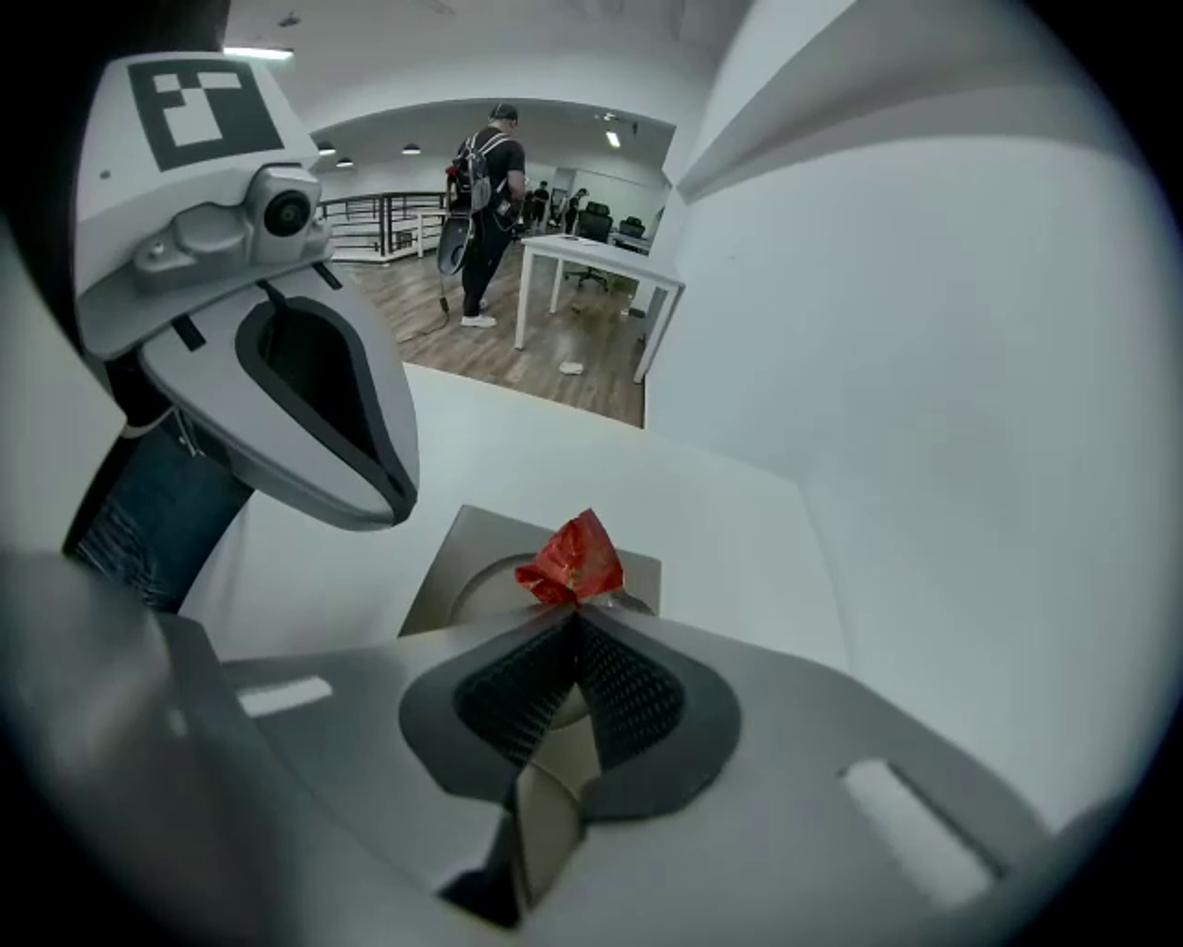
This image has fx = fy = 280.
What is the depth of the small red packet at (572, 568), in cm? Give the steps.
Real size: about 4.2 cm
Edge pixels: (534, 595), (611, 543)
Size in the image = sqrt((611 - 534)^2 + (595 - 543)^2) = 93 px
Depth = focal length * real size / size in the image = 280 * 4.2 / 93 = 12.6 cm
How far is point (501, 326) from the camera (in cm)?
222.1
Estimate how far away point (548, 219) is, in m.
3.803
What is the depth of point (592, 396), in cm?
179.3
